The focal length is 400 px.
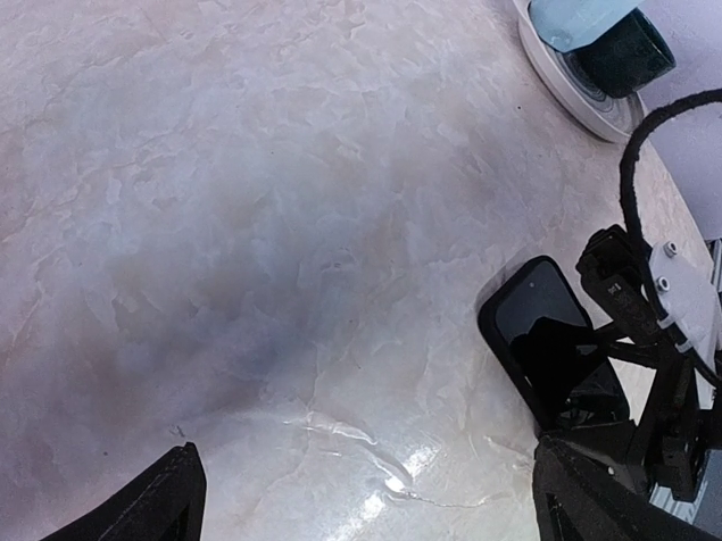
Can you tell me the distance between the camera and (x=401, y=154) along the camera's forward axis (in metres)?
0.23

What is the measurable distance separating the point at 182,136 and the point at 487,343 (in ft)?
0.66

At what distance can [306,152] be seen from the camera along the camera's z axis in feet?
0.69

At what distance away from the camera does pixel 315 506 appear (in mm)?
163

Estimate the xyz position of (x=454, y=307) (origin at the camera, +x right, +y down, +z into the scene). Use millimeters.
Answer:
(52, 20, 218)

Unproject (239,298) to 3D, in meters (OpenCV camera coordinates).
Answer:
(-0.055, 0.013, 0.177)

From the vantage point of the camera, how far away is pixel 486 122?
0.889 feet

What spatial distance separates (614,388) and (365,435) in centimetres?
18.8

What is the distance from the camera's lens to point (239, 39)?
21.4cm

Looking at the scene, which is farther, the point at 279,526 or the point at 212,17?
the point at 212,17

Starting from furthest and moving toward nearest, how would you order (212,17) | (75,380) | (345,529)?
(212,17), (345,529), (75,380)

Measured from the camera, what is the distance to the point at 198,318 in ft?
0.55

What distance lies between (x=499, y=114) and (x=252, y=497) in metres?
0.30

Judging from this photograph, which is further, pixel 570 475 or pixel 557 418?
pixel 557 418

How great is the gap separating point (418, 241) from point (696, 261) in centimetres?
41.0

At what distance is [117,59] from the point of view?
181 mm

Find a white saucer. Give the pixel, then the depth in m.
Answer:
(565, 78), 0.292 m

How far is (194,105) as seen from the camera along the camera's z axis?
0.631 ft
